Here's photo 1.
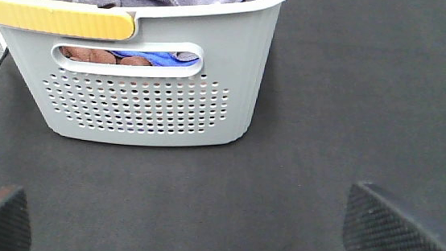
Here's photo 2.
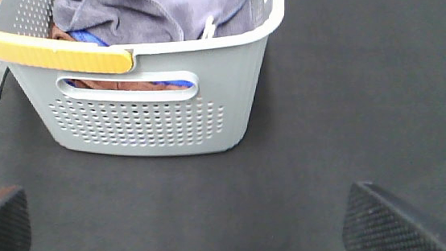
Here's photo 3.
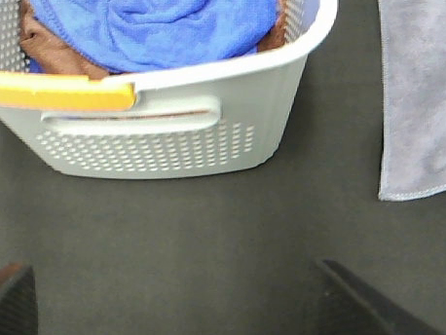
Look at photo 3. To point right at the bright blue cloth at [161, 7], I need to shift 1 millimeter left and 55 millimeters up.
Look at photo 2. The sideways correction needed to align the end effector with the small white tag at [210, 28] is 33 millimeters right.
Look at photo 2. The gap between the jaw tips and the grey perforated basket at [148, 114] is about 260 millimeters.
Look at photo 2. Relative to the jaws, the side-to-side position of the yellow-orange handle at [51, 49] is 98 millimeters left.
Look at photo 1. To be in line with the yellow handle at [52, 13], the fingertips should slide 91 millimeters left.
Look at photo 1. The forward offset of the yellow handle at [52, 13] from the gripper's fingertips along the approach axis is 185 millimeters.
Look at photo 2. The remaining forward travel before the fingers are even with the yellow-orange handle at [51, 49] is 194 millimeters.
